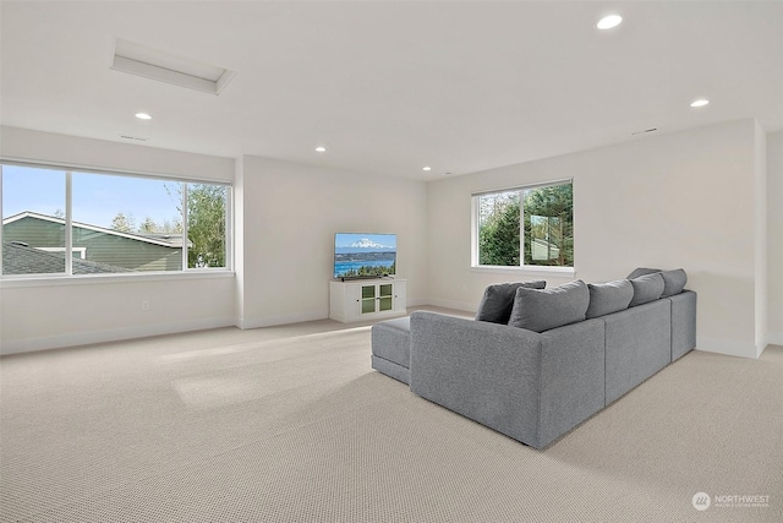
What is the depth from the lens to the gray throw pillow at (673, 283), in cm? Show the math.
Opposite edges: (673, 269), (673, 295)
Actual span parallel to the image plane ~ 25.9 cm
Apparent span = 295 - 269 = 26 px
Focal length ~ 390 px
Distance = focal length * actual span / apparent span = 390 * 25.9 / 26 = 388.5 cm
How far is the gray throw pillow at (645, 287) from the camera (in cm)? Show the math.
Opposite edges: (629, 281), (663, 281)
Actual span parallel to the image plane ~ 28.7 cm
Apparent span = 663 - 629 = 34 px
Distance = focal length * actual span / apparent span = 390 * 28.7 / 34 = 329.2 cm
